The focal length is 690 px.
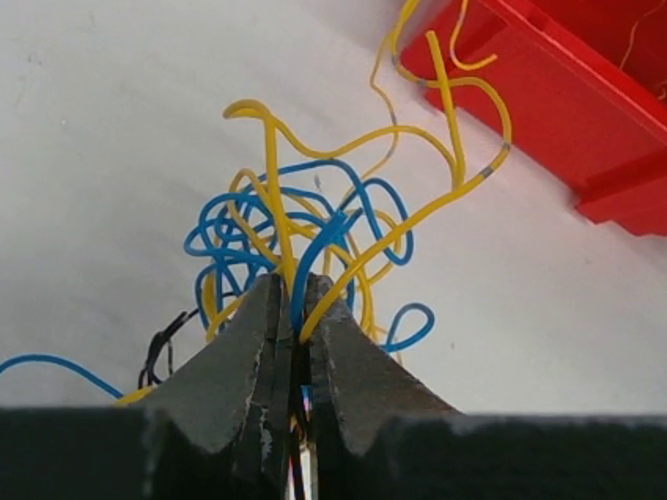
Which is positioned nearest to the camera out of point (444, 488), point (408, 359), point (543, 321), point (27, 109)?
point (444, 488)

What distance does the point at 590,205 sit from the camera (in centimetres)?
31.8

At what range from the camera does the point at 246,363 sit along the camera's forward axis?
0.092 m

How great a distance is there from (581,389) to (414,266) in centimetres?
9.6

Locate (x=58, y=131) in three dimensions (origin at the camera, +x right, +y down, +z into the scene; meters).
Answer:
(-0.109, -0.047, 0.265)

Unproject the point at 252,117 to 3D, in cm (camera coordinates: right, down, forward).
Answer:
(-3.5, -5.6, 28.7)

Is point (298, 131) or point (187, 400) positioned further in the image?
point (298, 131)

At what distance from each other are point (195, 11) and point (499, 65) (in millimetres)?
132

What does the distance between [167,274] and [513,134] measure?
168 millimetres

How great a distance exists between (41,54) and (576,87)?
0.212m

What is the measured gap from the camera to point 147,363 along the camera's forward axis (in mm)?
257

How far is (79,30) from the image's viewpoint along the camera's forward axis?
274mm

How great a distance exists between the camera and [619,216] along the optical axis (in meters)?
0.315

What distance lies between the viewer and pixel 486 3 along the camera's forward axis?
240 mm

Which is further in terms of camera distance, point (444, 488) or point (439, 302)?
point (439, 302)

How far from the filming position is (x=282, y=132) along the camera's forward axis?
28.4 centimetres

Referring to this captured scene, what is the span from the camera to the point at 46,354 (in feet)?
0.818

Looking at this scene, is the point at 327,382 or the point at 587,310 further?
the point at 587,310

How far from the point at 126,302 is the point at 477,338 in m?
0.150

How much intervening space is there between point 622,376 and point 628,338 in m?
0.018

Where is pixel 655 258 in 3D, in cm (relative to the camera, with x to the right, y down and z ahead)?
(15.9, 0.4, 34.1)

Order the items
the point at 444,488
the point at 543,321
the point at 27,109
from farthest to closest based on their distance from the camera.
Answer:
the point at 543,321
the point at 27,109
the point at 444,488

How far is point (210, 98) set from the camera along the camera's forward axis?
0.937ft
